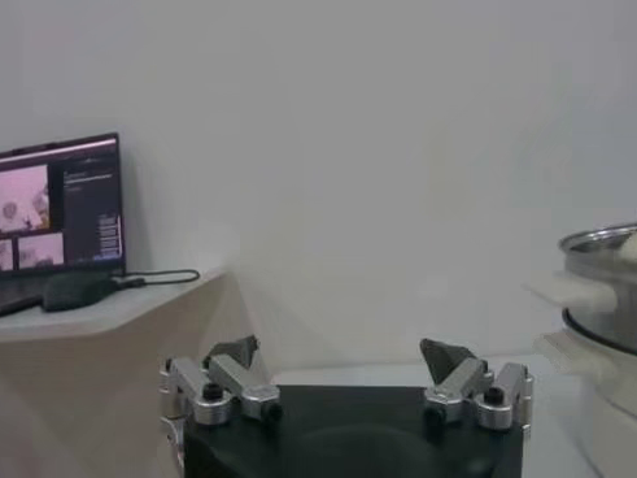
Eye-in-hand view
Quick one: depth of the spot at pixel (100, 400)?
Approximately 0.868 m
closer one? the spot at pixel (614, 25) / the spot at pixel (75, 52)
The spot at pixel (614, 25)
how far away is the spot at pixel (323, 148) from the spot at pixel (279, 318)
Approximately 0.312 m
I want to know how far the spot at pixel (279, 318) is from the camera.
Approximately 0.775 m
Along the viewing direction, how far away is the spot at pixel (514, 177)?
Approximately 0.678 m
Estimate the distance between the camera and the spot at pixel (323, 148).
Approximately 0.735 m
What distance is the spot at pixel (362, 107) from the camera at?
Approximately 0.717 m
